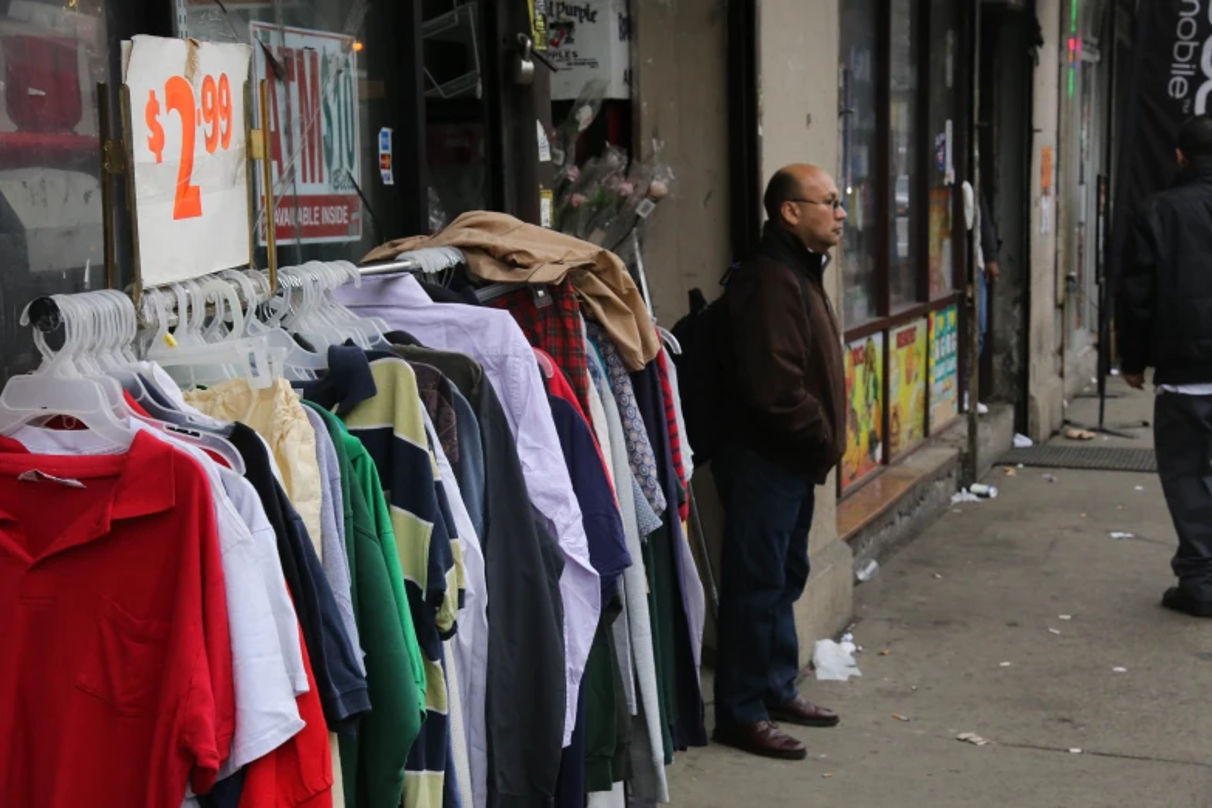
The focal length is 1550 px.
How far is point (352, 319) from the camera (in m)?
3.371
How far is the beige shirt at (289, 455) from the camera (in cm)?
279.7
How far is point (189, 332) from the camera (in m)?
2.867
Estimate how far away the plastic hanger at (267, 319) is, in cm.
316.2
